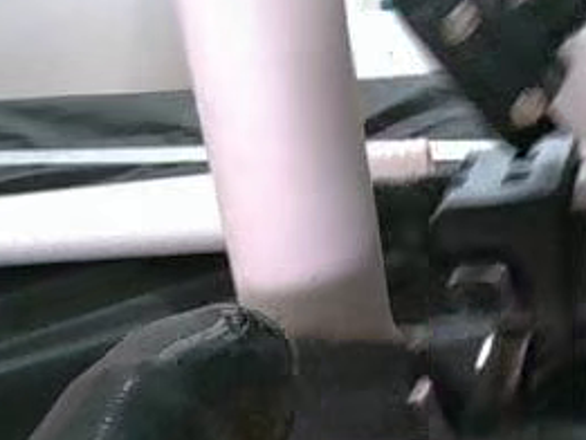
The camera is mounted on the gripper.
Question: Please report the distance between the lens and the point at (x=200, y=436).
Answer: 7.7 centimeters

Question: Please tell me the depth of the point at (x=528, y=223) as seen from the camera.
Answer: 19.6 centimeters

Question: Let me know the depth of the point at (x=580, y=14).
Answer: 16.7 centimeters

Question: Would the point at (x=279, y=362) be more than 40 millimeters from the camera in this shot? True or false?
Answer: true

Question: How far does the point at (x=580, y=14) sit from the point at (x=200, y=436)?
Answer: 12.3 centimeters

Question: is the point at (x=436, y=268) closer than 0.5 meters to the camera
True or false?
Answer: true

